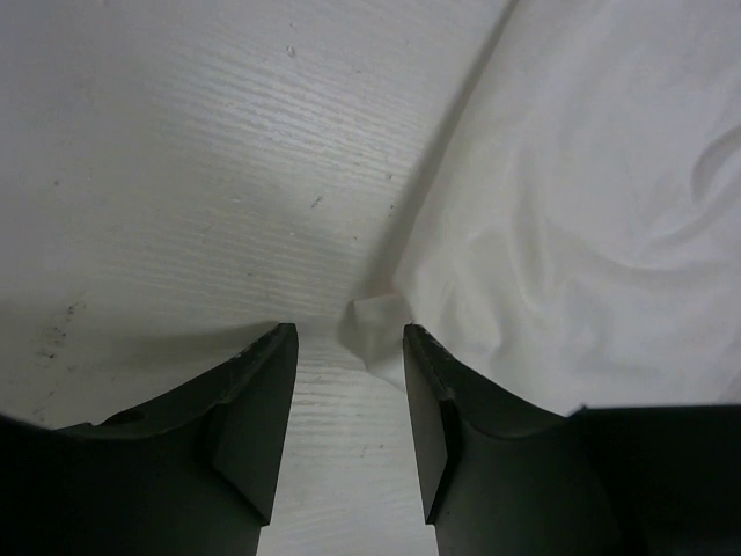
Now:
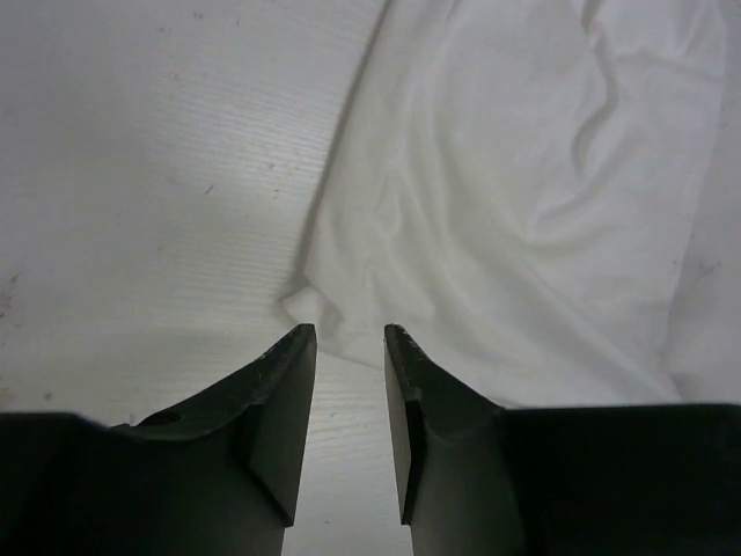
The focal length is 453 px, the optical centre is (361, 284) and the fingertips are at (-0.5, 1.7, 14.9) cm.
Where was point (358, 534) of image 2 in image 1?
out of view
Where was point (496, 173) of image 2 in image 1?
[613, 194]
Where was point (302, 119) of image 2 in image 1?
[430, 118]
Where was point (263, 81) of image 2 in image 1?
[393, 68]
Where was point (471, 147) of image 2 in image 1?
[592, 164]
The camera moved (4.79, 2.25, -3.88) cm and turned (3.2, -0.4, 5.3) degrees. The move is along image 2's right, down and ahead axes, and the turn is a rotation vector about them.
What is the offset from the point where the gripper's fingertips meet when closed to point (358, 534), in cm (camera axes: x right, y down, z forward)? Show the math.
Same point in image 1: out of view, so can't triangulate
Depth ~ 25.2 cm
Right of the camera = (x - centre x) * depth / focal length = (358 - 361) * 25.2 / 453 = -0.2 cm
Down from the camera = (y - centre y) * depth / focal length = (534 - 284) * 25.2 / 453 = 13.9 cm
From the fingertips = (right, down, depth) - fingertips = (-0.2, 13.9, 25.2) - (-0.5, 1.7, 14.9) = (0.3, 12.2, 10.3) cm
Between the fingers? no
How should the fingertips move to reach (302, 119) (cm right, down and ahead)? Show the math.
Same point in image 1: (430, 118)
Lens distortion: small
With the camera's turn undone = (430, 118) rotated by (-3.2, 0.4, -5.3) degrees = (418, 140)
Shift in x = 418 - 302 = 116 px
Pixels from centre = 418 - 361 = 57 px
Depth = (focal length * move right - pixels from centre * move ahead) / shift = (453 * 4.79 - 57 * (-3.88)) / 116 = (2169.87 - (-221.16)) / 116 = 2391.03 / 116 = 20.6 cm
Right of the camera = (x - centre x) * depth / focal length = (302 - 361) * 20.6 / 453 = -2.7 cm
Down from the camera = (y - centre y) * depth / focal length = (119 - 284) * 20.6 / 453 = -7.5 cm
From the fingertips = (right, down, depth) - fingertips = (-2.7, -7.5, 20.6) - (-0.5, 1.7, 14.9) = (-2.2, -9.2, 5.7) cm
Between the fingers? no
